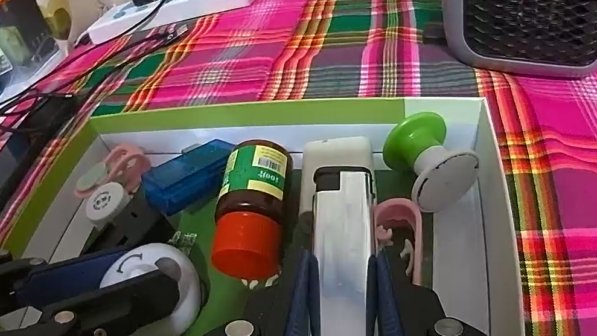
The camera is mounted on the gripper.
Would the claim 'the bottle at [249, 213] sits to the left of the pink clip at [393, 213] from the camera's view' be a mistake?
No
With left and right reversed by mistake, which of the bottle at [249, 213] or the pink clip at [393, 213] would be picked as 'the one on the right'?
The bottle
